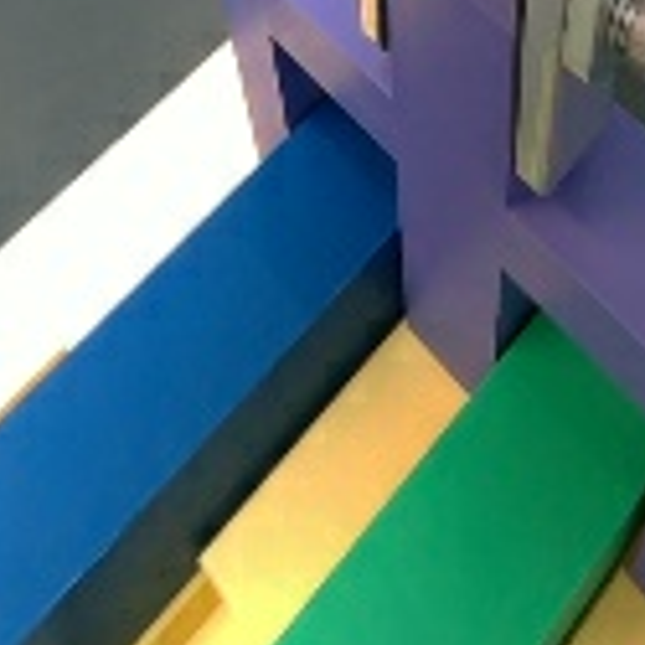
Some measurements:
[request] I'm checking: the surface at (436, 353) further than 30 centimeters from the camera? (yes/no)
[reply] No
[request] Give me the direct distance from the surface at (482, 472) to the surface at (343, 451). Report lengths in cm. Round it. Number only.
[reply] 4
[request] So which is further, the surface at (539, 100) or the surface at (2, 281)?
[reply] surface at (2, 281)
